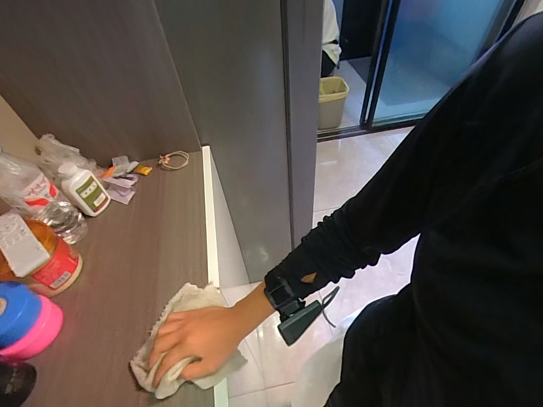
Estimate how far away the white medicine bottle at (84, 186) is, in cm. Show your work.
Edges: (62, 163), (102, 212)
Real size ≈ 12.7 cm
Size in the image = √((102 - 62)² + (212 - 163)²) = 63 px
Focal length ≈ 290 px
Distance = focal length × real size / size in the image = 290 × 12.7 / 63 = 58.5 cm
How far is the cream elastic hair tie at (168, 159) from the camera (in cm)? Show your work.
Edges: (157, 164), (189, 158)
Real size ≈ 8.0 cm
Size in the image = √((189 - 157)² + (164 - 158)²) = 33 px
Distance = focal length × real size / size in the image = 290 × 8.0 / 33 = 70.3 cm
